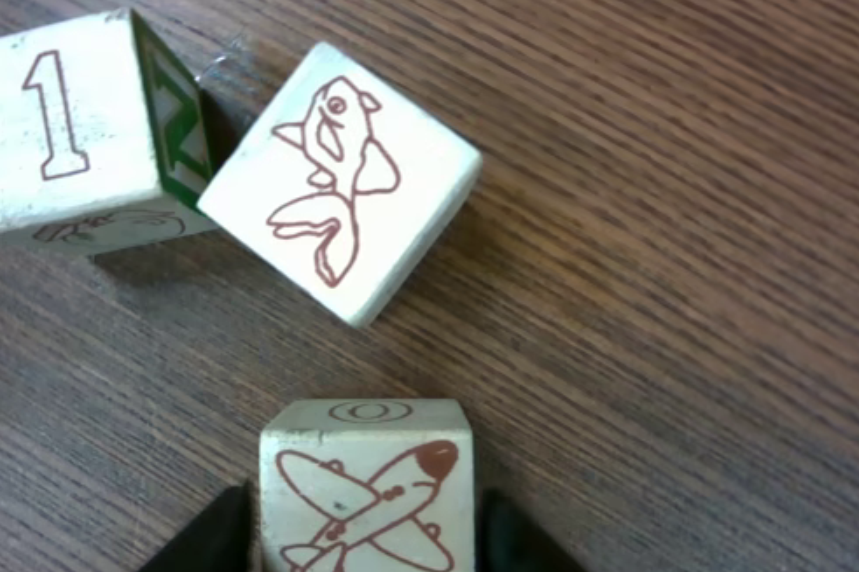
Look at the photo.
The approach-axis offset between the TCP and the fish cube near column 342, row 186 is 0.8 cm.
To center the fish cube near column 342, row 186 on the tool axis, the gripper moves 0.3 cm to the left and 5.3 cm up.
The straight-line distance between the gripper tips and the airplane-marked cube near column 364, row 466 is 2.1 cm.
